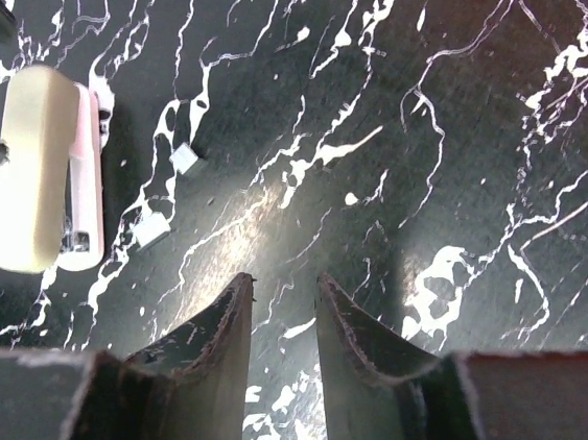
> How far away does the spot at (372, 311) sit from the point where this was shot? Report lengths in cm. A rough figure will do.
21 cm.
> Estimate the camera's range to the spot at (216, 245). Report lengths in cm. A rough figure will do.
22 cm.
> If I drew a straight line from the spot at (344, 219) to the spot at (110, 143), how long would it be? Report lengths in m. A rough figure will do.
0.14 m.
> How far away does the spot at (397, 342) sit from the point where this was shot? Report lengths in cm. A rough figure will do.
8 cm.
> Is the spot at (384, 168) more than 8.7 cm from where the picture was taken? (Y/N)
Y.
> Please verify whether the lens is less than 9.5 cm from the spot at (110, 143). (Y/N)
N.
